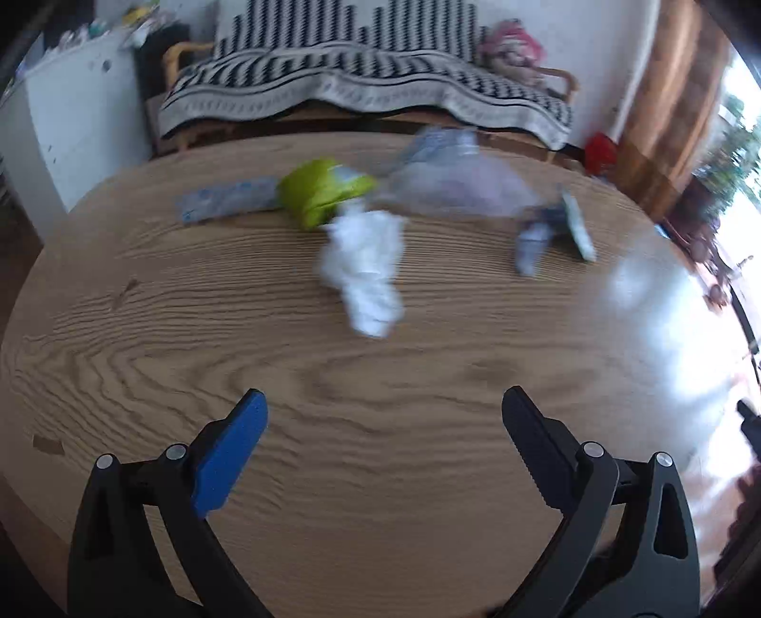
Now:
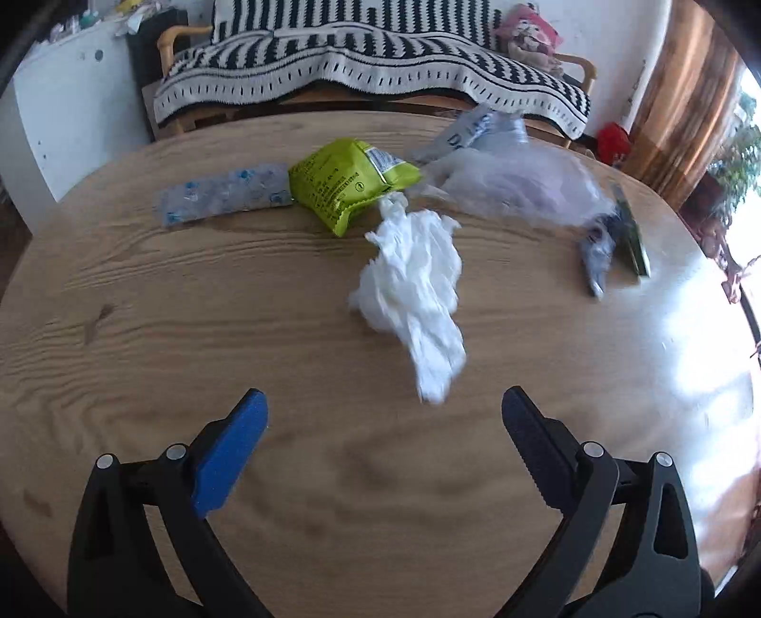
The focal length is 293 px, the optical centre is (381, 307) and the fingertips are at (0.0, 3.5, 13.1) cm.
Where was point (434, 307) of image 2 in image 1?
[377, 277]
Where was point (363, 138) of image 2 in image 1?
[339, 156]
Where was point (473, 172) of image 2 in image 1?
[419, 180]
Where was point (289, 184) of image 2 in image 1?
[280, 192]
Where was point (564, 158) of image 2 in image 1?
[502, 163]
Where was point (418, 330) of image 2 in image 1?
[362, 291]
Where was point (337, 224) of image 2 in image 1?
[308, 221]
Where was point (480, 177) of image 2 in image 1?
[425, 184]
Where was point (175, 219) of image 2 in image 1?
[191, 218]
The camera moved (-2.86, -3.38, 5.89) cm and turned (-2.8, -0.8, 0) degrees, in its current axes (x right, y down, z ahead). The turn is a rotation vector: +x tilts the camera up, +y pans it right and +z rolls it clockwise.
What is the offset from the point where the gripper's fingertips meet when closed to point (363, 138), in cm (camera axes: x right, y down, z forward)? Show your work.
In image 1: (339, 156)
Lens distortion: too large to triangulate
Depth by eye ≈ 27.1 cm
Right of the camera ≈ -2.0 cm
Down from the camera ≈ -17.9 cm
Offset = (right, down, depth) − fingertips = (-2.0, -17.9, 27.1) − (0.0, 3.5, 13.1) = (-2.0, -21.4, 14.0) cm
If I closed now, would that point be between the fingertips? no
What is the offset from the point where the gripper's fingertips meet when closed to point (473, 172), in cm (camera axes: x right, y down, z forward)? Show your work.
In image 1: (419, 180)
Lens distortion: too large to triangulate
Depth by eye ≈ 20.1 cm
Right of the camera ≈ 7.1 cm
Down from the camera ≈ -10.4 cm
Offset = (right, down, depth) − fingertips = (7.1, -10.4, 20.1) − (0.0, 3.5, 13.1) = (7.1, -13.9, 7.0) cm
If I closed now, would that point be between the fingertips? no
